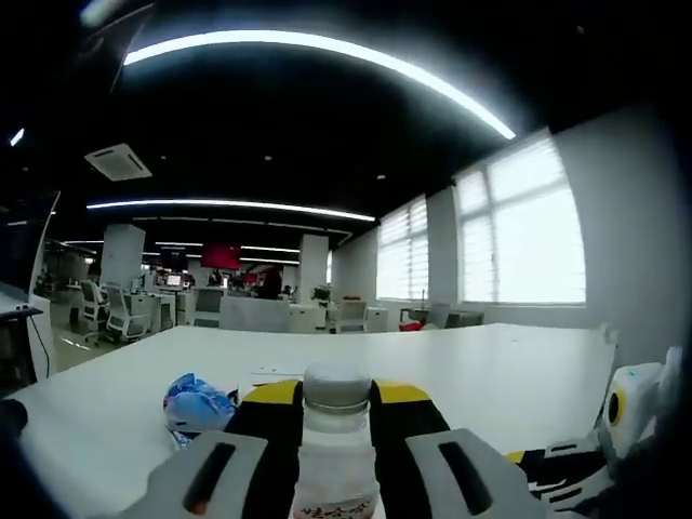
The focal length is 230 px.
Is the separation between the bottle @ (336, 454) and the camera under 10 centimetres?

no

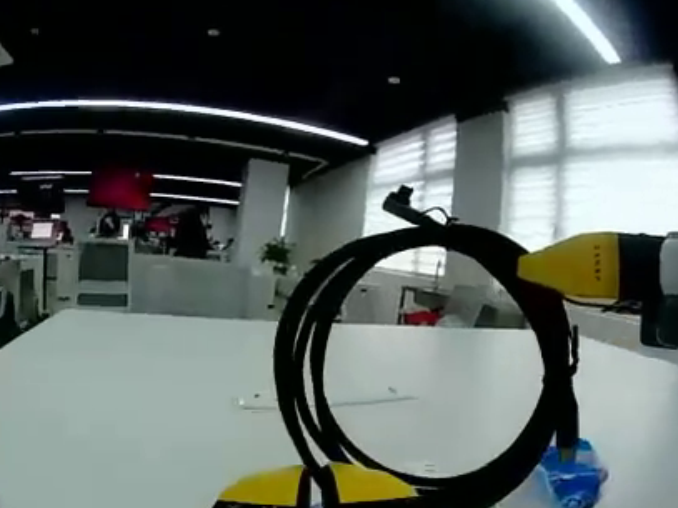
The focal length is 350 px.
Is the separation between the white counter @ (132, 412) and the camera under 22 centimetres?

no

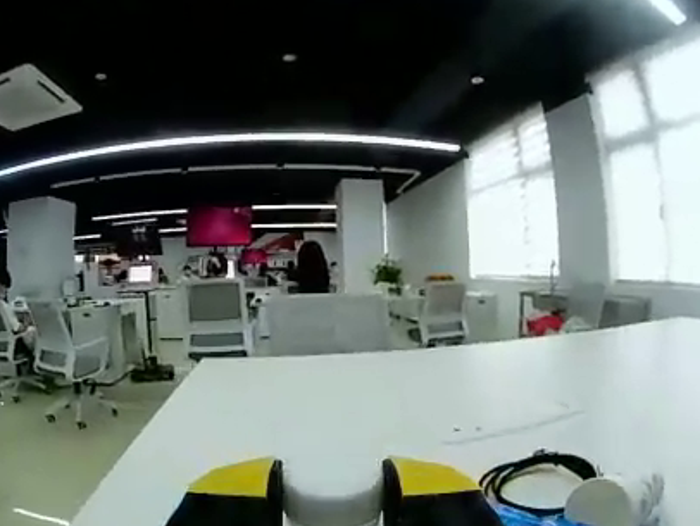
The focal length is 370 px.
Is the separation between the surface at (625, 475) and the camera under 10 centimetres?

no

